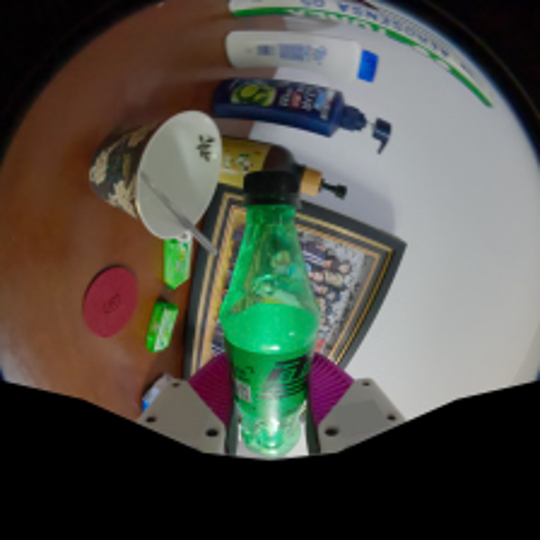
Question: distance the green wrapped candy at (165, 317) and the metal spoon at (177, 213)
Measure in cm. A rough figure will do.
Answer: They're about 20 centimetres apart.

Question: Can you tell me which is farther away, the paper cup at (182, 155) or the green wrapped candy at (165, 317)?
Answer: The farther one is the green wrapped candy.

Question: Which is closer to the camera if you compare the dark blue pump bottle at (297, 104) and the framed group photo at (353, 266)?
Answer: The dark blue pump bottle.

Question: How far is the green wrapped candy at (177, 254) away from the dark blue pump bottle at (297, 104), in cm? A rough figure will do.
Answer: About 25 centimetres.

